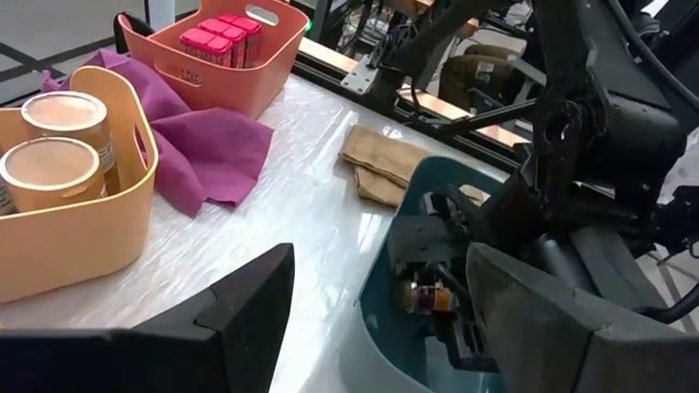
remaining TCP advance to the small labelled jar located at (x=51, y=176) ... 0.146 m
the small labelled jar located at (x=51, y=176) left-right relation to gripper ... left
